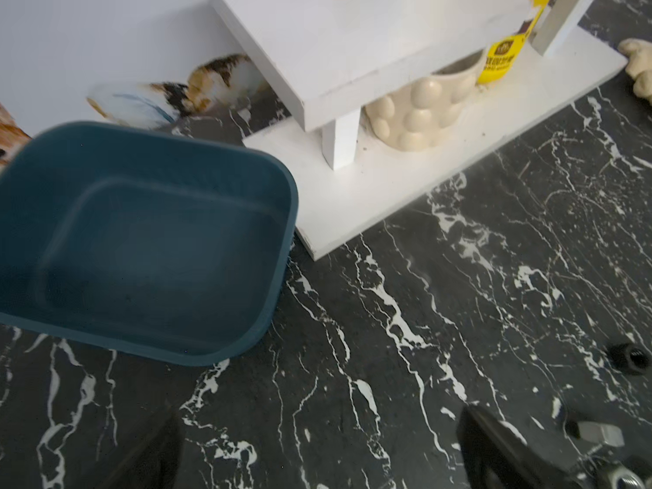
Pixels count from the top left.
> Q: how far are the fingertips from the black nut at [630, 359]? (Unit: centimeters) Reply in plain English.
Distance from the claw tips to the black nut at [630, 359] is estimated at 29.4 centimeters.
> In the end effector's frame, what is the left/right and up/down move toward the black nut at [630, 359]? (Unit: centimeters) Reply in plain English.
To line the gripper up with the black nut at [630, 359] in its own frame, it should move 25.3 centimeters to the right and 9.4 centimeters down.
